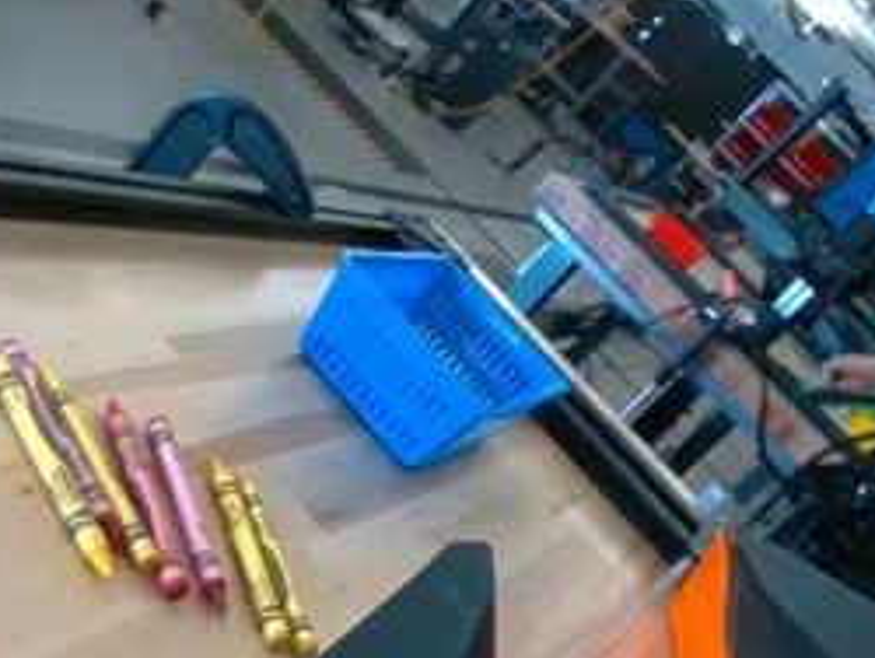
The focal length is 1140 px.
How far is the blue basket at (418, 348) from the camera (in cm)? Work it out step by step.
True size ≈ 10.8 cm
Edge pixels: (343, 262), (491, 430)
Size in pixels = sqrt((491 - 343)^2 + (430 - 262)^2) = 224 px
Depth = focal length * true size / size in pixels = 1140 * 10.8 / 224 = 55.0 cm
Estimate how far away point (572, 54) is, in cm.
455.8
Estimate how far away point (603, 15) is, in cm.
444.1
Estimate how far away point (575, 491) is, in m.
0.73
